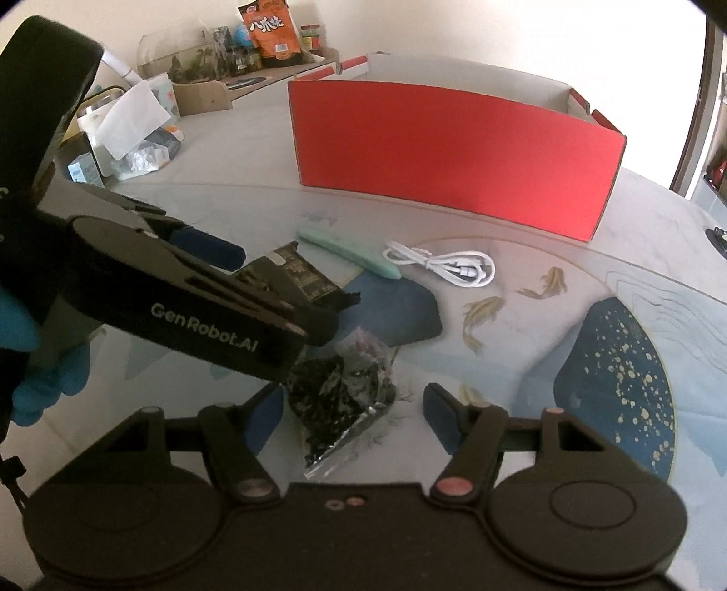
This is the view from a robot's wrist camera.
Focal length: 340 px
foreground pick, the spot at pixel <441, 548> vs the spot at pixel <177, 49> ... The spot at pixel <441, 548>
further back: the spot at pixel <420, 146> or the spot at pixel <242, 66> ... The spot at pixel <242, 66>
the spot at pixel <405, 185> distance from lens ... 0.272 m
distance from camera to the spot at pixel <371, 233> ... 0.253 m
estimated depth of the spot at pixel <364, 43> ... 0.866 m
